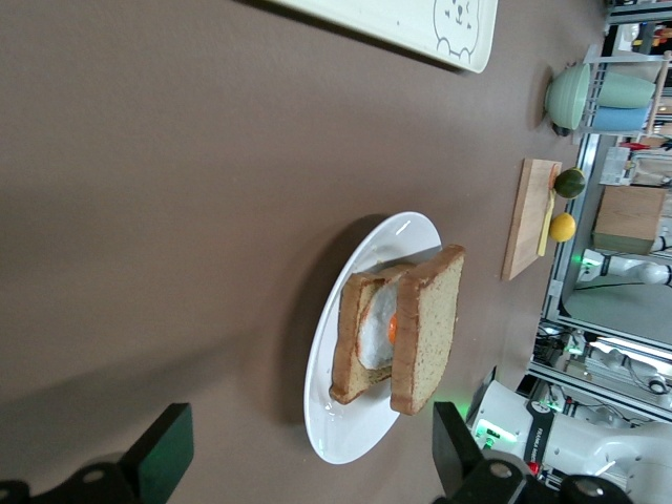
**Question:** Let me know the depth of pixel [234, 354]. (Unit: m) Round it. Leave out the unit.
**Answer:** 0.25

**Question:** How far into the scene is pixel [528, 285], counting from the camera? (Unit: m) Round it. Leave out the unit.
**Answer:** 1.08

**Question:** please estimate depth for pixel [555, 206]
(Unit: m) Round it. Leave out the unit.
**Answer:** 1.10

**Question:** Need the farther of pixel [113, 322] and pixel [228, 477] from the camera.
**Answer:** pixel [228, 477]

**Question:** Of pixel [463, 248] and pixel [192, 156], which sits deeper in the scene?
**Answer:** pixel [463, 248]

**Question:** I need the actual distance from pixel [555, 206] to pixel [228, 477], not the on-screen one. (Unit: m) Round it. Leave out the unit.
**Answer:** 1.10

